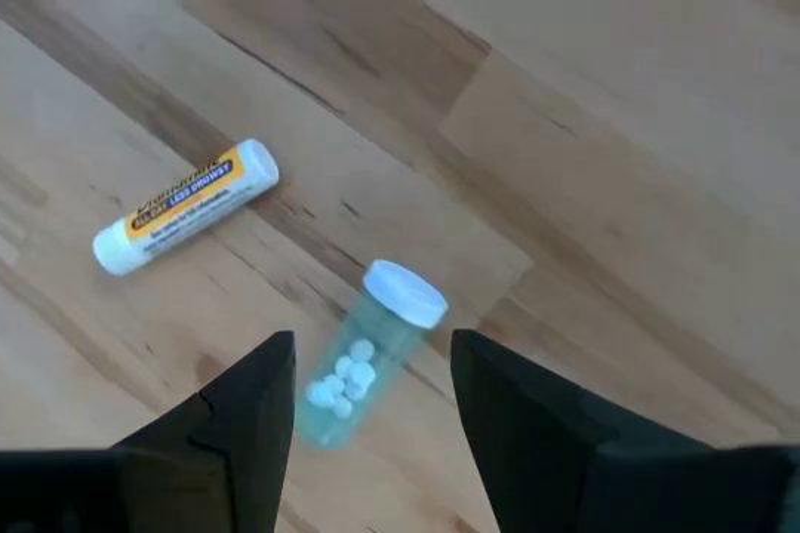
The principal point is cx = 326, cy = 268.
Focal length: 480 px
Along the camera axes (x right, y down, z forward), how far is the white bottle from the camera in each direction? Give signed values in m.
[-0.036, -0.027, 0.157]
